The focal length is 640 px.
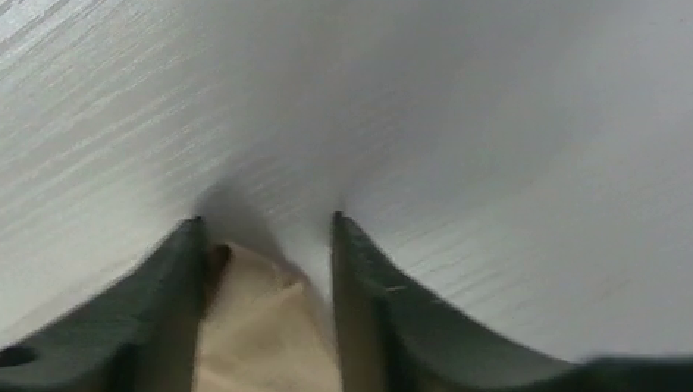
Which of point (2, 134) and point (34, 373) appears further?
point (2, 134)

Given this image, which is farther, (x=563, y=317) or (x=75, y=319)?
(x=563, y=317)

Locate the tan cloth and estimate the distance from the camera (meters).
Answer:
(266, 389), 0.172 meters

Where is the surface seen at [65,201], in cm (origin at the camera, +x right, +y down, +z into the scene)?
(-6.5, 0.1, 14.1)

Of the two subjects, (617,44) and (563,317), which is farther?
(563,317)

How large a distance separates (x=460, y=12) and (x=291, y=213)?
0.057 meters

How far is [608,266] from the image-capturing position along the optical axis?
0.163 meters

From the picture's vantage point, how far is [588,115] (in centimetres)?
14.3

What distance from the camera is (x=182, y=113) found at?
0.134m

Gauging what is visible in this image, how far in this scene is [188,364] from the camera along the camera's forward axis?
0.118m

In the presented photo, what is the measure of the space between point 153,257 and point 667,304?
130 mm

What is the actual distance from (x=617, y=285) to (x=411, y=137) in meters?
0.067

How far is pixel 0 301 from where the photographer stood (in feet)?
0.499

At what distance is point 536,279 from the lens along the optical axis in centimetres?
16.3

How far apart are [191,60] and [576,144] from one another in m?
0.086

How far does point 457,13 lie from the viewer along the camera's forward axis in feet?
0.426

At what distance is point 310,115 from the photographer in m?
0.137

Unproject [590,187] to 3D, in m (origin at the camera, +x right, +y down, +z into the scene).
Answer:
(0.055, -0.002, 0.152)
